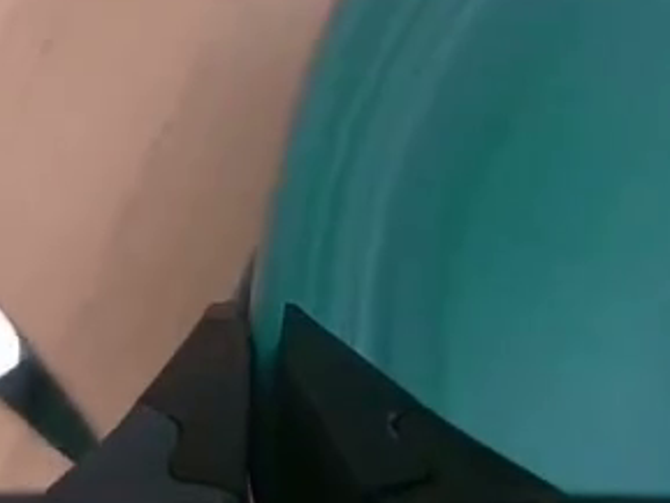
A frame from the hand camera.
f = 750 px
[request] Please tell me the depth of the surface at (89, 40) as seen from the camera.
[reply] 18.2 cm, roughly.
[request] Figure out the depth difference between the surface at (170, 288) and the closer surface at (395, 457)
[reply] Roughly 11.9 cm.
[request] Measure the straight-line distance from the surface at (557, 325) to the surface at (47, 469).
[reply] 11.9 cm
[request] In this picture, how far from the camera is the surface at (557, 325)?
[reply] About 16.3 cm.
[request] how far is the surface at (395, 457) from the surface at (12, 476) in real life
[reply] Somewhere around 13.5 cm.
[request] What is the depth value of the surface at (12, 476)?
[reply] Estimated at 17.0 cm.
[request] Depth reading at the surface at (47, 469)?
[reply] I'd estimate 17.3 cm.
